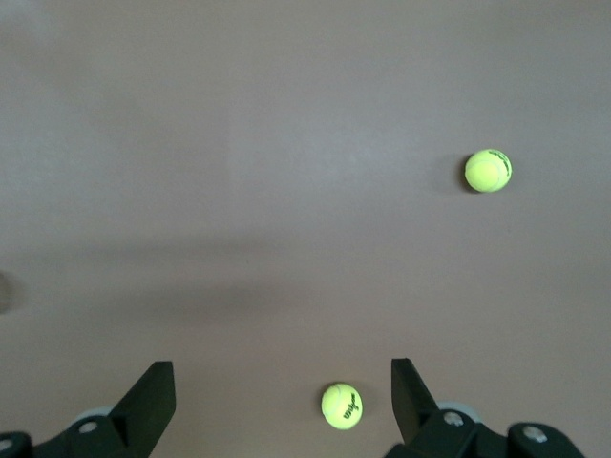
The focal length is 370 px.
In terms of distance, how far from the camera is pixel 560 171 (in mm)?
614

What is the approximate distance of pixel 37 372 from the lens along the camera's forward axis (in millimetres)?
619

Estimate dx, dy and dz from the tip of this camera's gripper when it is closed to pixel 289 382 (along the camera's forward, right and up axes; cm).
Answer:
(47.7, -2.1, -20.4)

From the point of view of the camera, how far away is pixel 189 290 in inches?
24.18

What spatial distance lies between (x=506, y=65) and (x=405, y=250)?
1.115 ft

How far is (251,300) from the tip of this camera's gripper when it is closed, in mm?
468

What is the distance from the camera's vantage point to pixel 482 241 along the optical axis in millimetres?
626

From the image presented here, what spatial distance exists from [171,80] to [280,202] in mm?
255

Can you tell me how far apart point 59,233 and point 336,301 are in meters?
0.47

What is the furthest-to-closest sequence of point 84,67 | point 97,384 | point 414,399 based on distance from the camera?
point 97,384
point 84,67
point 414,399

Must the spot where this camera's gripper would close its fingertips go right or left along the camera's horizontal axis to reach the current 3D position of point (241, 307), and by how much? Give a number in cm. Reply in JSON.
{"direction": "left", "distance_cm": 10.2}

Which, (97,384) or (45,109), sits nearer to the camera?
(45,109)

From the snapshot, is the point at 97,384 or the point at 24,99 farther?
the point at 97,384

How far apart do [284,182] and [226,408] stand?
0.41 meters

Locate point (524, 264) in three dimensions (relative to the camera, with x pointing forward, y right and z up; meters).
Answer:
(0.633, 0.374, -0.059)

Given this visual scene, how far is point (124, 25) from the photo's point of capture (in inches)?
22.04

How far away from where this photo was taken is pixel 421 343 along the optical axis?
64.3 cm

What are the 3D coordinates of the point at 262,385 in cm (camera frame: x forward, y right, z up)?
(63.9, -8.0, -26.8)

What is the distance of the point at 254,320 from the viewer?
62.5 centimetres

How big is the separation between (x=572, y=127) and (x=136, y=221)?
2.401 ft

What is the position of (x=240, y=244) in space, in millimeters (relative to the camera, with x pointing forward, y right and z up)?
(609, -112, -23)

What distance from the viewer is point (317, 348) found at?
0.64 metres

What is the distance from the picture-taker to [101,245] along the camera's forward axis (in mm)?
599

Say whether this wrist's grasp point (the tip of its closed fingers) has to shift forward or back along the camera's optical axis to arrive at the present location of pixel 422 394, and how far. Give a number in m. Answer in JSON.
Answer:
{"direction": "back", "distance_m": 0.045}

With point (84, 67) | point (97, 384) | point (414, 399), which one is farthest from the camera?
point (97, 384)

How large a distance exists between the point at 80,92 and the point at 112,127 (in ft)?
0.23
